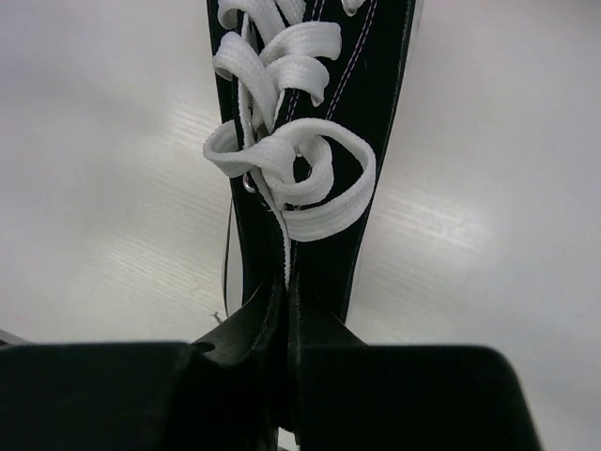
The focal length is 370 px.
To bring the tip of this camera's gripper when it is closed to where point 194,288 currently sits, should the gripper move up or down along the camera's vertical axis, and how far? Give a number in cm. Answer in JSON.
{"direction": "down", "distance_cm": 2.5}

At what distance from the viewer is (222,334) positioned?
82mm

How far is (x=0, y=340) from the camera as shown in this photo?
276 millimetres

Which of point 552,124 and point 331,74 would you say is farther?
point 552,124

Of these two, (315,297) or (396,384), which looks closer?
(396,384)

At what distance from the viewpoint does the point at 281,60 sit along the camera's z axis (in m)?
0.112

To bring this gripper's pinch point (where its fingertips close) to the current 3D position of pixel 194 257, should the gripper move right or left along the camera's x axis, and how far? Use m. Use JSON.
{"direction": "left", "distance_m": 0.072}

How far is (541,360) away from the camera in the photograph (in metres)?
0.257

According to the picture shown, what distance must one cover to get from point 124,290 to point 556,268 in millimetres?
307

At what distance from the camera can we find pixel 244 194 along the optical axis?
0.426 ft

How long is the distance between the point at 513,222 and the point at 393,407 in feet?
0.865

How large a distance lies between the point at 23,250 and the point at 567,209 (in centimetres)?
39.0

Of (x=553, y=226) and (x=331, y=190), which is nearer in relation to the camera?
(x=331, y=190)

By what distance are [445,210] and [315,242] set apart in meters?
0.155

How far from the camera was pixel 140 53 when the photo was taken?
263mm

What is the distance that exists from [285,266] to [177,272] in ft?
0.520

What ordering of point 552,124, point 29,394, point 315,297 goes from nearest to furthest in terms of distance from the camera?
point 29,394
point 315,297
point 552,124

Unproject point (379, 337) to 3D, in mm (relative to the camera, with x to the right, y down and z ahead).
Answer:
(55, 77, 262)

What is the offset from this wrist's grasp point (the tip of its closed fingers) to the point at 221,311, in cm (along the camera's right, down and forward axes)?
(-5.3, 4.1, 11.8)

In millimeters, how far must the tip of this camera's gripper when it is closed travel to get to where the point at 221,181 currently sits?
136

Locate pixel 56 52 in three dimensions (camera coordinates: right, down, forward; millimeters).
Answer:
(-178, -127, 265)

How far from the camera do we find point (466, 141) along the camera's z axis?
25.4cm

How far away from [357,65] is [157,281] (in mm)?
214

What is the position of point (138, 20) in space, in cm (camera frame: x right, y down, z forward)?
(-11.7, -14.8, 26.2)

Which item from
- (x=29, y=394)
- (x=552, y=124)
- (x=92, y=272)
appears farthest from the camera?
(x=92, y=272)

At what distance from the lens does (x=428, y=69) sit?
25.3 cm

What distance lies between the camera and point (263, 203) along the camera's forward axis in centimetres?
12.7
